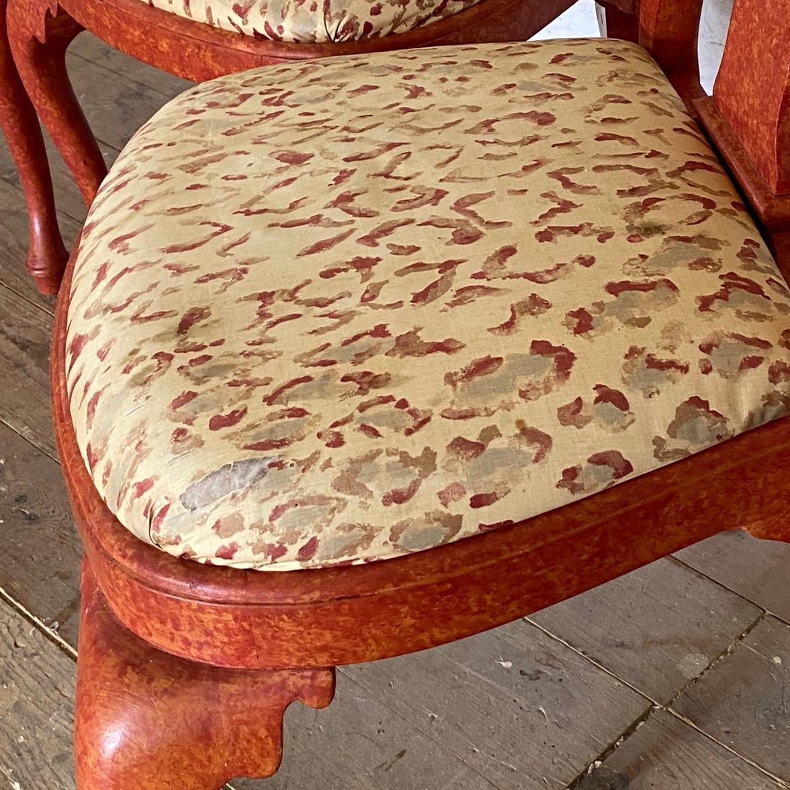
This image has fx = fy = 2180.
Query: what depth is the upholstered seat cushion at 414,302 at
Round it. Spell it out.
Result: one hundred thirty-three centimetres
